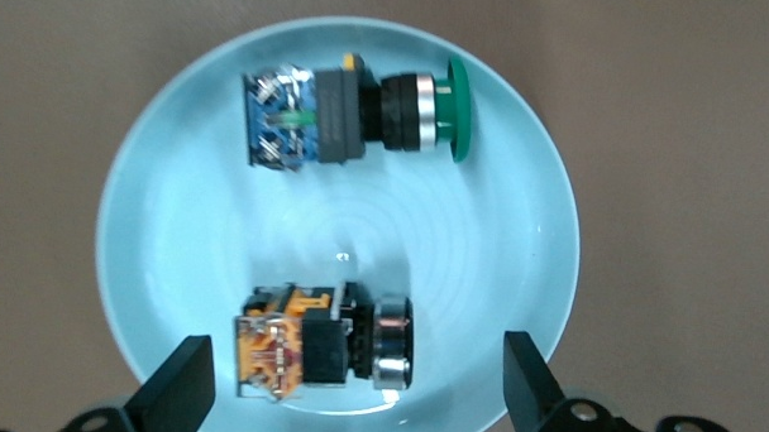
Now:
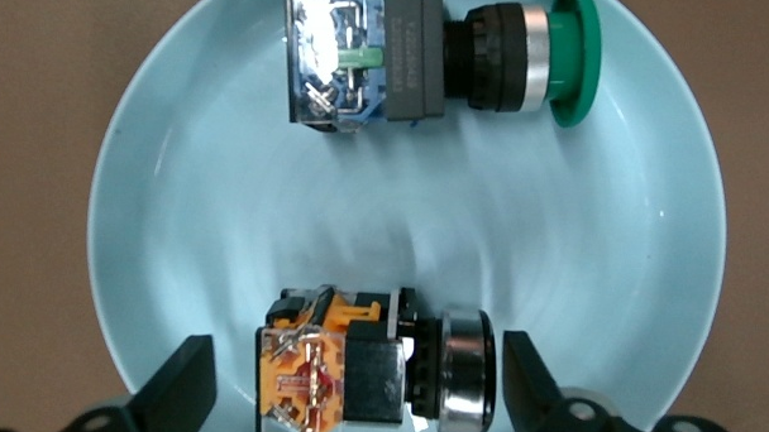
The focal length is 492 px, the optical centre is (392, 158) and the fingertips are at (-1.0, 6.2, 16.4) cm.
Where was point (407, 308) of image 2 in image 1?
[347, 297]
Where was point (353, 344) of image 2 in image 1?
[307, 325]
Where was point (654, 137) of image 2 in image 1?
[531, 166]
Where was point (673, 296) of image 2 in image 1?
[549, 284]
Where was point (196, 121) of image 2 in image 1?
[183, 161]
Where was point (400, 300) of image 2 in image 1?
[344, 291]
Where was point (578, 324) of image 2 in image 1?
[482, 306]
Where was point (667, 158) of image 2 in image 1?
[539, 183]
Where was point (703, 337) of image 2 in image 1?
[568, 314]
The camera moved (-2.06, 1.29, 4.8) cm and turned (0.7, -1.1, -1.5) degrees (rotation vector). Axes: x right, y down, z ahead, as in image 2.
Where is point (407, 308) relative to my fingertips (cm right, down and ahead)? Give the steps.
In image 1: (347, 297)
Lens distortion: small
Without the rotation = (347, 297) rotated by (-0.7, 1.1, 1.5) degrees = (353, 302)
Disparity in x = 353 − 407 = -54 px
Pixels from centre = 353 − 392 = -39 px
Depth = (focal length × move right − pixels from centre × move ahead) / disparity = (492 × (-2.06) − (-39) × 4.8) / (-54) = (-1013.52 − (-187.2)) / (-54) = -826.32 / (-54) = 15.3 cm
Right of the camera = (x − centre x) × depth / focal length = (407 − 392) × 15.3 / 492 = 0.5 cm
Down from the camera = (y − centre y) × depth / focal length = (308 − 158) × 15.3 / 492 = 4.7 cm
Offset = (right, down, depth) − fingertips = (0.5, 4.7, 15.3) − (-1.0, 6.2, 16.4) = (1.5, -1.5, -1.1) cm
Is that point where the fingertips would close? maybe
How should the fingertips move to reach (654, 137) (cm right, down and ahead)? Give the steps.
In image 1: (531, 166)
Lens distortion: small
Without the rotation = (531, 166) rotated by (-0.7, 1.1, 1.5) degrees = (541, 176)
Disparity in x = 541 − 654 = -113 px
Pixels from centre = 541 − 392 = 149 px
Depth = (focal length × move right − pixels from centre × move ahead) / disparity = (492 × (-2.06) − 149 × 4.8) / (-113) = (-1013.52 − 715.2) / (-113) = -1728.72 / (-113) = 15.3 cm
Right of the camera = (x − centre x) × depth / focal length = (654 − 392) × 15.3 / 492 = 8.1 cm
Down from the camera = (y − centre y) × depth / focal length = (137 − 158) × 15.3 / 492 = -0.7 cm
Offset = (right, down, depth) − fingertips = (8.1, -0.7, 15.3) − (-1.0, 6.2, 16.4) = (9.1, -6.9, -1.1) cm
Is that point where the fingertips would close? no
